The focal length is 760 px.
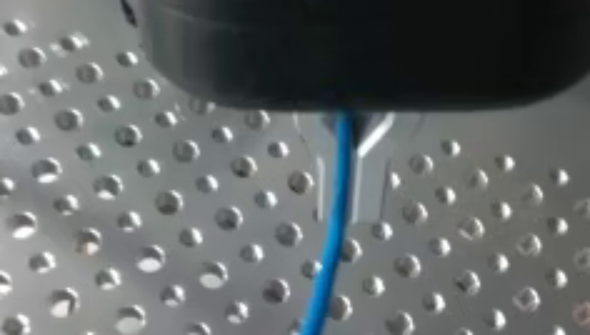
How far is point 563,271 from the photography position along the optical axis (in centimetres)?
24.8

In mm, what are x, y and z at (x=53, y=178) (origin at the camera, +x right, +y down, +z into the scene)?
(-76, 4, 238)

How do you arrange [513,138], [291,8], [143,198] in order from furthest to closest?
[513,138] → [143,198] → [291,8]

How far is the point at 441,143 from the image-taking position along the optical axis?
10.22 inches

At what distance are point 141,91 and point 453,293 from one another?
125mm

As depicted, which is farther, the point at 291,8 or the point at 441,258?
the point at 441,258

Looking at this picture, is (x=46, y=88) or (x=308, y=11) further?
(x=46, y=88)

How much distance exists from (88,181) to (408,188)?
10.3 cm

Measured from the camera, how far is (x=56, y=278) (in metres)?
0.22

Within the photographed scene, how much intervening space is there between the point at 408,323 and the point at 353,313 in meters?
0.02

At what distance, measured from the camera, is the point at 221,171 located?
248 mm

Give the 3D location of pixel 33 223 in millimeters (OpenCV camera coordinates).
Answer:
(-79, 17, 229)

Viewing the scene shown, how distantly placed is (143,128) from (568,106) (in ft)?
0.49

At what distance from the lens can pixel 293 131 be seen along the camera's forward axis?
0.26 m

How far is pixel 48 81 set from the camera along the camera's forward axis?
256 mm

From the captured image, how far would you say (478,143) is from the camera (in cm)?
26.0

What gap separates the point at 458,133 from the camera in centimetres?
26.2
